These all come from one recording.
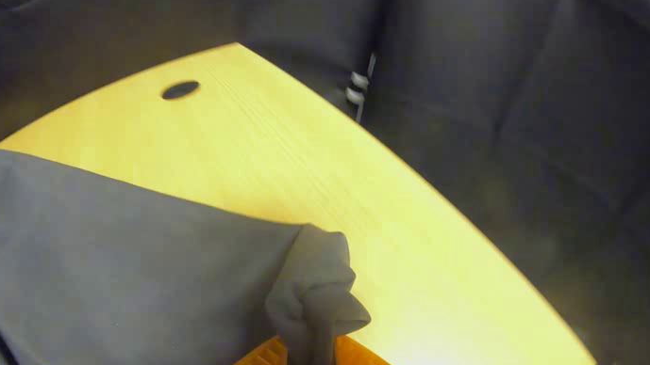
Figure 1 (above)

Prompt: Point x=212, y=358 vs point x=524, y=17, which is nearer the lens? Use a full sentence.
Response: Out of point x=212, y=358 and point x=524, y=17, closest to the camera is point x=212, y=358.

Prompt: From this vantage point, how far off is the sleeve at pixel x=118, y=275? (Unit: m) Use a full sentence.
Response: The estimated depth of the sleeve at pixel x=118, y=275 from the camera is 0.150 m.

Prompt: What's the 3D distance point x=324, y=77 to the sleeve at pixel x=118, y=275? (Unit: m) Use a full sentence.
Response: Taking depth into account, point x=324, y=77 and the sleeve at pixel x=118, y=275 are 0.543 m apart.

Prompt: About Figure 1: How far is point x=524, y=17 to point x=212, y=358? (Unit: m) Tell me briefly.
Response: Point x=524, y=17 and point x=212, y=358 are 0.549 m apart.

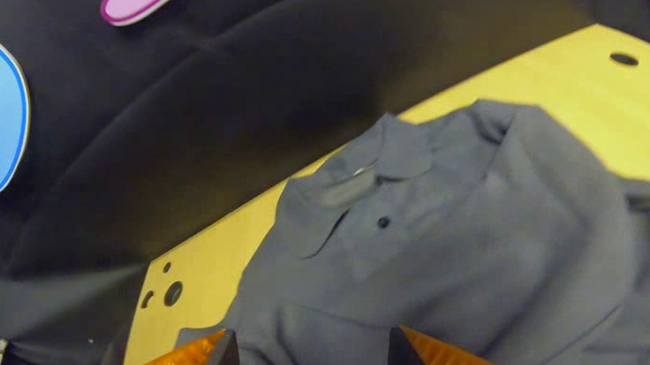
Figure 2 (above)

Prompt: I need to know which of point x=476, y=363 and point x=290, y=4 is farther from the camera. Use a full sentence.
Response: As for point x=476, y=363 and point x=290, y=4, the farther away is point x=290, y=4.

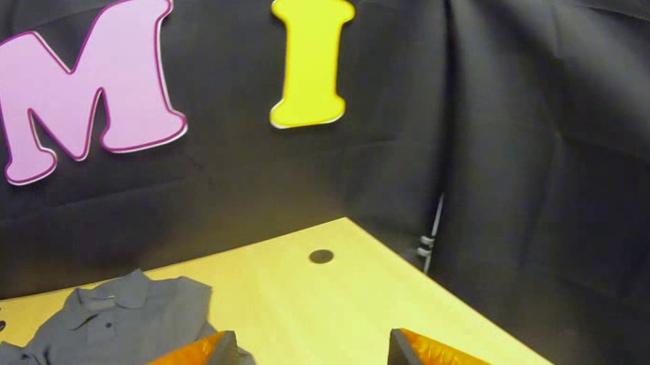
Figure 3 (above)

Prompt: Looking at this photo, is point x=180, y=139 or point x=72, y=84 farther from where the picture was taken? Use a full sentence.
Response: Between point x=180, y=139 and point x=72, y=84, the more distant from the lens is point x=180, y=139.

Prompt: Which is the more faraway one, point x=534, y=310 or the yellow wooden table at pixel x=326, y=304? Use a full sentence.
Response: Of point x=534, y=310 and the yellow wooden table at pixel x=326, y=304, the more remote from the camera is point x=534, y=310.

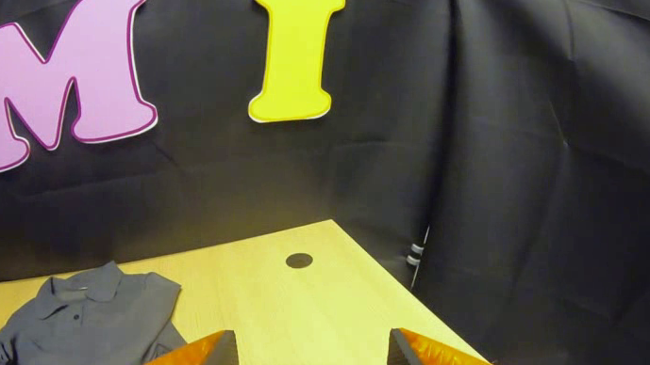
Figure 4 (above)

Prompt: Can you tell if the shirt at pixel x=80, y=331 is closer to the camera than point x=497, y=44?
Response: yes

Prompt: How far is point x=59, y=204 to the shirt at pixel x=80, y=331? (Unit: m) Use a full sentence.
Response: The real-world distance between point x=59, y=204 and the shirt at pixel x=80, y=331 is approximately 0.283 m.

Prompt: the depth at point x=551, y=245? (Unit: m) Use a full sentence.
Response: From the viewpoint of this photo, point x=551, y=245 is 0.499 m away.

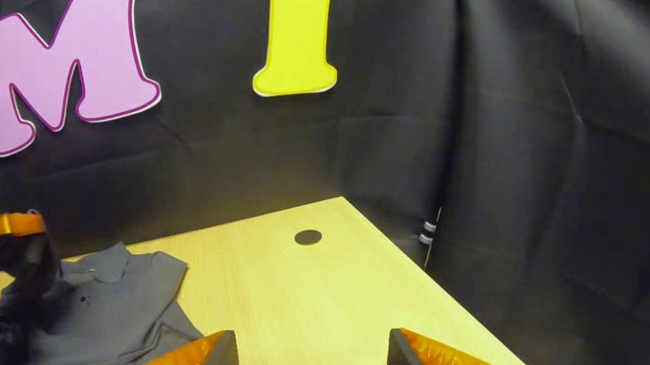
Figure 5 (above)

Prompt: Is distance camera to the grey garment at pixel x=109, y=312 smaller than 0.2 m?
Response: no

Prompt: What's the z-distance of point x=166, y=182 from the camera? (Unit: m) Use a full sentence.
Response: From the viewpoint of this photo, point x=166, y=182 is 0.550 m away.

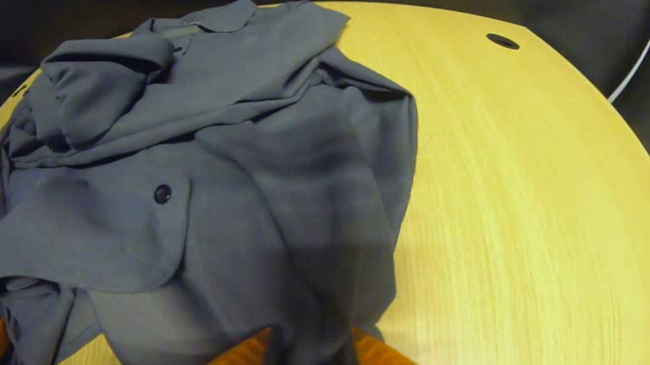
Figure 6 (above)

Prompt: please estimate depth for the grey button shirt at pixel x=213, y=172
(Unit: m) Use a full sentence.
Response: The distance between the lens and the grey button shirt at pixel x=213, y=172 is 0.195 m.

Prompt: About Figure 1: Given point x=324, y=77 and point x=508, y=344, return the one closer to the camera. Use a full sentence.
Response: Measured from the camera, the closer of point x=324, y=77 and point x=508, y=344 is point x=508, y=344.

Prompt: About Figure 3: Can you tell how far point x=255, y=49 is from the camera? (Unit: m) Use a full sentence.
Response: Seen from the camera, point x=255, y=49 lies at a depth of 0.494 m.

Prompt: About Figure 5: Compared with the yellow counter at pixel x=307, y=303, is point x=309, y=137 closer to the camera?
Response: no

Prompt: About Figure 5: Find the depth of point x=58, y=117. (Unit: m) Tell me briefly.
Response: The picture puts point x=58, y=117 at a depth of 0.359 m.

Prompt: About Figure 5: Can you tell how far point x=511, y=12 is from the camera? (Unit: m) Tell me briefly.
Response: Measured from the camera, point x=511, y=12 is 0.435 m away.

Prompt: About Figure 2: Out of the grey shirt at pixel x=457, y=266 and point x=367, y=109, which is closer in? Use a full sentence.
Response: Comparing the grey shirt at pixel x=457, y=266 with point x=367, y=109, the nearer to the camera is the grey shirt at pixel x=457, y=266.

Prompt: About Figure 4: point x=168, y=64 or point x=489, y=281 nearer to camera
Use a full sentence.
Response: Of point x=168, y=64 and point x=489, y=281, the camera is closer to point x=168, y=64.

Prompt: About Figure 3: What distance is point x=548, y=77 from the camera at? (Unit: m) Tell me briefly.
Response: Looking through the camera, point x=548, y=77 is about 0.487 m away.

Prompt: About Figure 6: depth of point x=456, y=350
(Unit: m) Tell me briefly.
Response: Point x=456, y=350 lies at roughly 0.129 m from the camera.

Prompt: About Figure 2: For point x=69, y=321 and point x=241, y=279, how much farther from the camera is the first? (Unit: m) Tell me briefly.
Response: The range offset of point x=69, y=321 beyond point x=241, y=279 is 0.068 m.

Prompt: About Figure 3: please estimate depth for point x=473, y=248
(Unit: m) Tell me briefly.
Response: Measured from the camera, point x=473, y=248 is 0.707 m away.

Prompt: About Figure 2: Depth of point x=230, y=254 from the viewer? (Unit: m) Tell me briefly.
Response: Point x=230, y=254 has a depth from the camera of 0.435 m.

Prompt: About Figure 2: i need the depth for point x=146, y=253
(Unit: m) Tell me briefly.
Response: Point x=146, y=253 is at a depth of 0.536 m.

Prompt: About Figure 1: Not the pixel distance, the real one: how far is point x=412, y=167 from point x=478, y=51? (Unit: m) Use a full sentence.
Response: A string stretched from point x=412, y=167 to point x=478, y=51 would measure 0.295 m.

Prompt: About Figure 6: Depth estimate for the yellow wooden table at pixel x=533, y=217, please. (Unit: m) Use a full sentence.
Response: The yellow wooden table at pixel x=533, y=217 lies at roughly 0.181 m from the camera.

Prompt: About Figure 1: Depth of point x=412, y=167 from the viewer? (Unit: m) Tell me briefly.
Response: The distance between the lens and point x=412, y=167 is 0.593 m.

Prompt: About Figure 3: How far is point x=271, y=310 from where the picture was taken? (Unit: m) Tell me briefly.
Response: From the lens, point x=271, y=310 is about 0.489 m away.

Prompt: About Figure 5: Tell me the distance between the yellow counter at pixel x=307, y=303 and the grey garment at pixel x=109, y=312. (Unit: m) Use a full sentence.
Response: As the crow flies, the yellow counter at pixel x=307, y=303 to the grey garment at pixel x=109, y=312 is 0.351 m.

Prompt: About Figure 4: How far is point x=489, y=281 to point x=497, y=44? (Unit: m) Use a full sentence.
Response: The direct distance between point x=489, y=281 and point x=497, y=44 works out to 0.609 m.

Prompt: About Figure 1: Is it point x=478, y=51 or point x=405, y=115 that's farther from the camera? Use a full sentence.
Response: Between point x=478, y=51 and point x=405, y=115, the greater distance from the camera belongs to point x=405, y=115.

